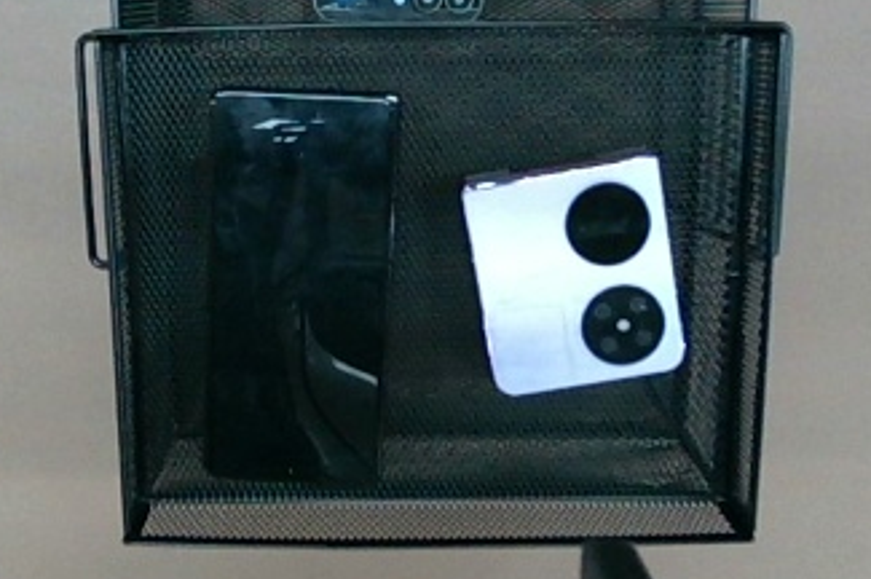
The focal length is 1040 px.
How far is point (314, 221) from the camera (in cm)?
39.3
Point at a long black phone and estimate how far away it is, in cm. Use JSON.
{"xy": [301, 205], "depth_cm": 39.3}
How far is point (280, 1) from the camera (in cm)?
51.5
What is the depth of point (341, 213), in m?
0.39
